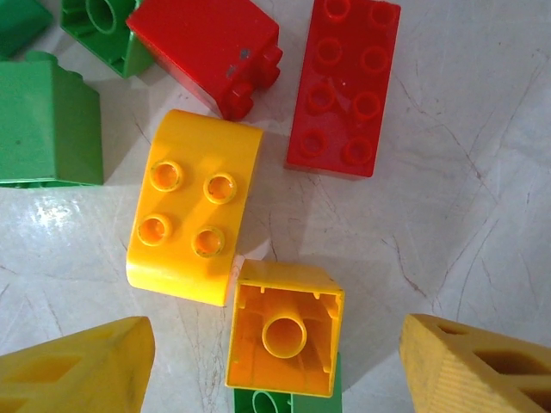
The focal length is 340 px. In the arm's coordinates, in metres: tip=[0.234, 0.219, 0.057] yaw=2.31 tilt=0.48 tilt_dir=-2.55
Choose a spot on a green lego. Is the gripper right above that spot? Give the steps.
Green lego: pixel (50, 131)
Spot straight below the gripper: (274, 325)
Gap right in the image ≈ -0.069 m
Gap up in the image ≈ 0.061 m
Image right, in the arm's axes = (cos(yaw), sin(yaw)) = (cos(2.31), sin(2.31)) = (-0.674, 0.739)
Image up, in the arm's axes = (-sin(yaw), cos(yaw)) = (-0.739, -0.674)
Move = gap right × image right + gap up × image up = -0.069 × (-0.674, 0.739) + 0.061 × (-0.739, -0.674) = (0.001, -0.092) m
Goal = tip + move = (0.234, 0.219) + (0.001, -0.092) = (0.235, 0.127) m
Length of the move = √(0.001² + (-0.092)²) = 0.092 m
Lined up (within 0.02 m)? 0.092 ≥ 0.02, so no
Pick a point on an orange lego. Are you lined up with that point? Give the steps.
Orange lego: pixel (201, 159)
Spot straight below the gripper: (274, 325)
Gap right in the image ≈ -0.021 m
Gap up in the image ≈ 0.050 m
Image right, in the arm's axes = (cos(yaw), sin(yaw)) = (cos(2.31), sin(2.31)) = (-0.674, 0.739)
Image up, in the arm's axes = (-sin(yaw), cos(yaw)) = (-0.739, -0.674)
Move = gap right × image right + gap up × image up = -0.021 × (-0.674, 0.739) + 0.050 × (-0.739, -0.674) = (-0.023, -0.049) m
Goal = tip + move = (0.234, 0.219) + (-0.023, -0.049) = (0.211, 0.170) m
Length of the move = √((-0.023)² + (-0.049)²) = 0.054 m
Lined up (within 0.02 m)? 0.054 ≥ 0.02, so no
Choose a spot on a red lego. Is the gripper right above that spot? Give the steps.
Red lego: pixel (353, 33)
Spot straight below the gripper: (274, 325)
Gap right in the image ≈ 0.030 m
Gap up in the image ≈ 0.097 m
Image right, in the arm's axes = (cos(yaw), sin(yaw)) = (cos(2.31), sin(2.31)) = (-0.674, 0.739)
Image up, in the arm's axes = (-sin(yaw), cos(yaw)) = (-0.739, -0.674)
Move = gap right × image right + gap up × image up = 0.030 × (-0.674, 0.739) + 0.097 × (-0.739, -0.674) = (-0.092, -0.043) m
Goal = tip + move = (0.234, 0.219) + (-0.092, -0.043) = (0.142, 0.176) m
Length of the move = √((-0.092)² + (-0.043)²) = 0.102 m
Lined up (within 0.02 m)? 0.102 ≥ 0.02, so no
